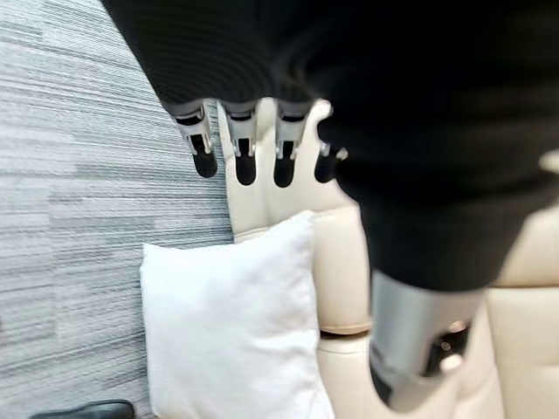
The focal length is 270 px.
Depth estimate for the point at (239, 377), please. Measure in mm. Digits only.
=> 422
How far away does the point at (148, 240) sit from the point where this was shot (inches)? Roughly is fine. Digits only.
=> 25
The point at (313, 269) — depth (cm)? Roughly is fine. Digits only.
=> 47
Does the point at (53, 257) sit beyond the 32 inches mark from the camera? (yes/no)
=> no
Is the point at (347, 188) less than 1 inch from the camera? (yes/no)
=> no
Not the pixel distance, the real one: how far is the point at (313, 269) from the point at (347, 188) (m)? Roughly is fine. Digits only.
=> 0.42
